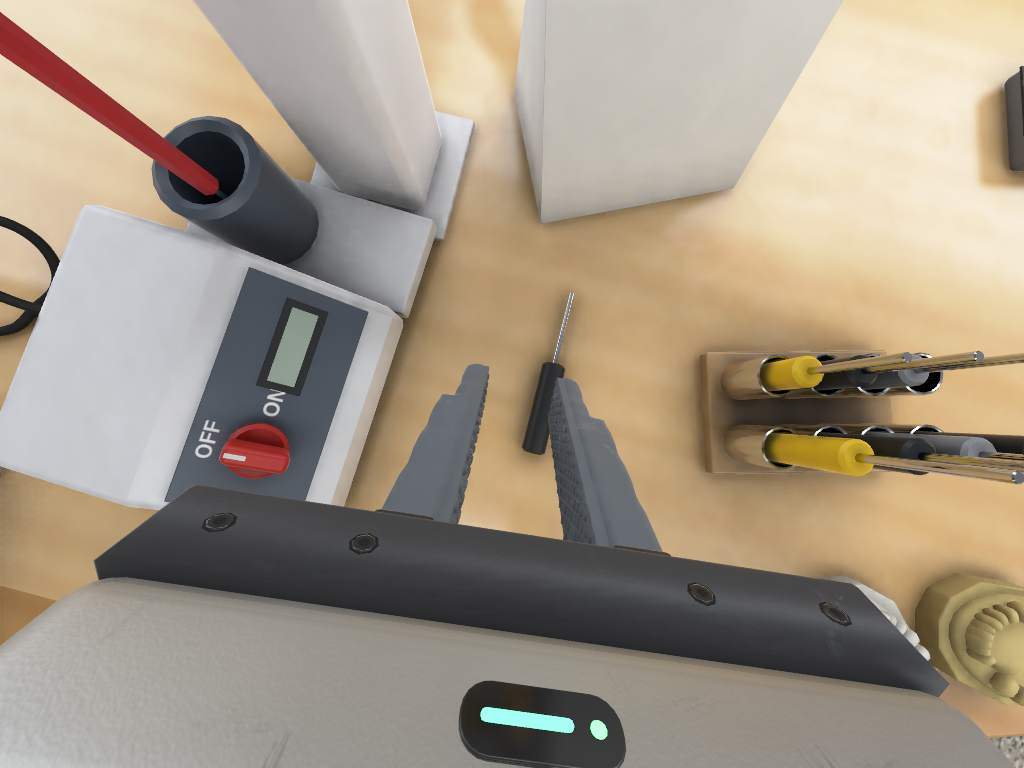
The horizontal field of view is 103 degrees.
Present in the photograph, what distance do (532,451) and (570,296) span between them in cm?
10.6

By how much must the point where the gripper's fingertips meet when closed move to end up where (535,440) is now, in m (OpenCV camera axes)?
(0.011, 0.031, 0.051)

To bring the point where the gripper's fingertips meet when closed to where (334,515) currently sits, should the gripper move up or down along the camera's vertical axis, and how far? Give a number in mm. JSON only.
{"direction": "down", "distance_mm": 19}

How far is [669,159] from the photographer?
0.253 m

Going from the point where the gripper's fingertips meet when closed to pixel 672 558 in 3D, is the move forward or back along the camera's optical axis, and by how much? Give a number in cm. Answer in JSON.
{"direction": "back", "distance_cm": 13.1}

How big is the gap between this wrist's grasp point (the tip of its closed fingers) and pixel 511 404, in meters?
0.069

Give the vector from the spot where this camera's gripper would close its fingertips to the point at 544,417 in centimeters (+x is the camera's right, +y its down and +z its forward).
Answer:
(1.7, 1.7, 5.2)

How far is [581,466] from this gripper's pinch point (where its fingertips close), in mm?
87

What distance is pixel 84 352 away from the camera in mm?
193

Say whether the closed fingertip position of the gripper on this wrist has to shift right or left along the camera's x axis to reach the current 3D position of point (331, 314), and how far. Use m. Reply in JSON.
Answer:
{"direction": "left", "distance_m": 0.102}

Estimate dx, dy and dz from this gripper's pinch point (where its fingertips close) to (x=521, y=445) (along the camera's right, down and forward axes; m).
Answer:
(0.003, 0.037, 0.066)

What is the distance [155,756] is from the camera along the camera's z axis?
1.53 inches

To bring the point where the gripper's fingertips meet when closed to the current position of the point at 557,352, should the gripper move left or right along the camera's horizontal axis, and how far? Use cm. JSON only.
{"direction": "right", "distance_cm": 2.6}

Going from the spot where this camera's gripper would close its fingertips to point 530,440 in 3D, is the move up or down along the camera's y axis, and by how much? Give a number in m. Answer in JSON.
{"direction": "down", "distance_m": 0.031}

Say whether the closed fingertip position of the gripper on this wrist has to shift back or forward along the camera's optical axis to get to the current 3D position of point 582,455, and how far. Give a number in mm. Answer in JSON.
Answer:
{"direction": "back", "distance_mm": 75}

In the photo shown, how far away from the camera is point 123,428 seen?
190mm

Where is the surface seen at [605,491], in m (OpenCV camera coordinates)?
(0.026, 0.030, 0.114)

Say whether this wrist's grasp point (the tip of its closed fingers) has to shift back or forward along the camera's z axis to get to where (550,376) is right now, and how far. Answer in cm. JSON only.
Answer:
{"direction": "forward", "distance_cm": 5.4}
